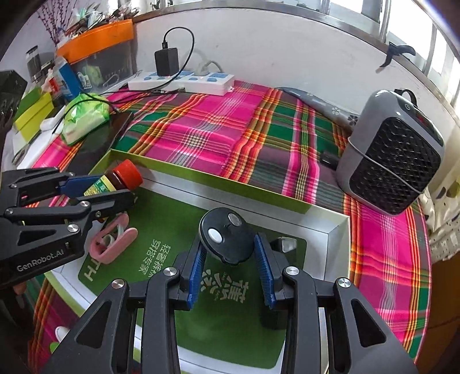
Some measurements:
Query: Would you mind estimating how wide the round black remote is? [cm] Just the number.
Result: 3.9
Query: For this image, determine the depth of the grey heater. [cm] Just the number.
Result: 11.7
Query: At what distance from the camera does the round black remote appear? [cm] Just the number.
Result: 10.6
